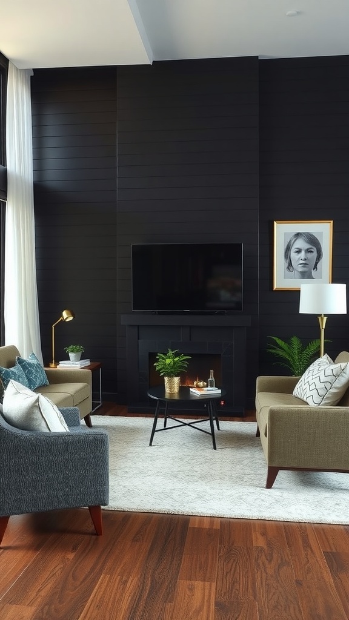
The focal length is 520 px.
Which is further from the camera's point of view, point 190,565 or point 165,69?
point 165,69

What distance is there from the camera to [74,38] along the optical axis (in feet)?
16.0

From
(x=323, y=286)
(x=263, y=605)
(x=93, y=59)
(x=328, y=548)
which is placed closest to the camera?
(x=263, y=605)

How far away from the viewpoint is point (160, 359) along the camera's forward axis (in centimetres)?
466

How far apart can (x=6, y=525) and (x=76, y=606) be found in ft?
2.57

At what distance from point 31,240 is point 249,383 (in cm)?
299

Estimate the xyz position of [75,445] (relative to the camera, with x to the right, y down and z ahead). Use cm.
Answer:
(-52, 72, 272)

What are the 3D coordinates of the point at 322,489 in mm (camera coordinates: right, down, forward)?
(973, 1185, 3416)

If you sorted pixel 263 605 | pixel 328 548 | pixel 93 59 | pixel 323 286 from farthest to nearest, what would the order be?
pixel 93 59
pixel 323 286
pixel 328 548
pixel 263 605

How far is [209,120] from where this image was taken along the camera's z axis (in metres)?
5.69

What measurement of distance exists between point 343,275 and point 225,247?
1389mm

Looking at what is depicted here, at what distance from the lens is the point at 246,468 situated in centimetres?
381

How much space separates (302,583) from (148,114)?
490cm

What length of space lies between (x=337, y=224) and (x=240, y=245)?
1189mm

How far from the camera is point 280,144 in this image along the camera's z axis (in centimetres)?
584

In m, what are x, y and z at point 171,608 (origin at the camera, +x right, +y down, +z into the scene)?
(-0.01, 1.24, 2.15)

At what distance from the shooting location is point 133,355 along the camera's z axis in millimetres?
5688

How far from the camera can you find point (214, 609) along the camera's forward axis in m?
2.15

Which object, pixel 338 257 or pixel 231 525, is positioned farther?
pixel 338 257

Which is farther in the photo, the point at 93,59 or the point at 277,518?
the point at 93,59

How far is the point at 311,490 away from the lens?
3389mm

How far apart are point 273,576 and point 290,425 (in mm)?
1068

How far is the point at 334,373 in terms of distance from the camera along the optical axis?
3.65m
